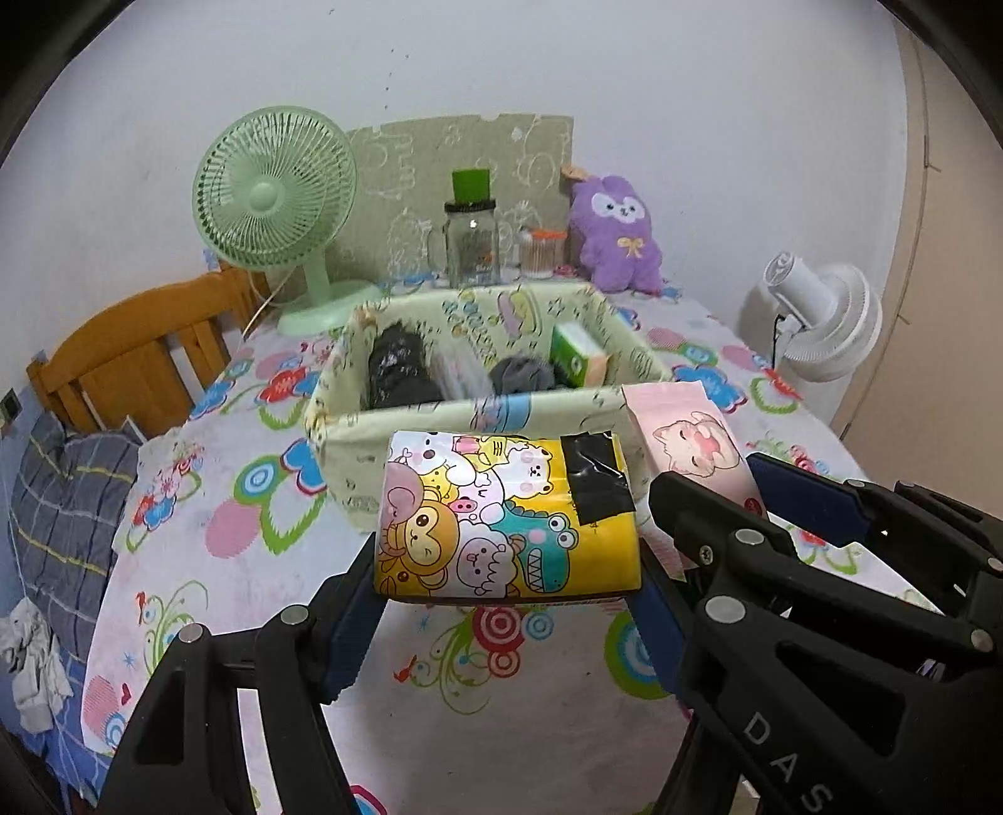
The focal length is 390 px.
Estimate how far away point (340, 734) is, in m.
0.141
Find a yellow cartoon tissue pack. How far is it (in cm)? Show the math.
Position in the image: (482, 519)
Edge pixels: (378, 517), (633, 519)
Span in the image = √((633 − 378)² + (519 − 517)²) = 255 px
Actual span ≈ 7.2 cm
Distance = focal length × actual span ÷ span in the image = 390 × 7.2 ÷ 255 = 11.0 cm
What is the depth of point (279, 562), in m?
0.219
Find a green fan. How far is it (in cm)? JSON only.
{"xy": [273, 190], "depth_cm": 30.1}
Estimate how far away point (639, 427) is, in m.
0.132
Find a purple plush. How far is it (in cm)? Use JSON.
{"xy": [621, 252], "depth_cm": 50.3}
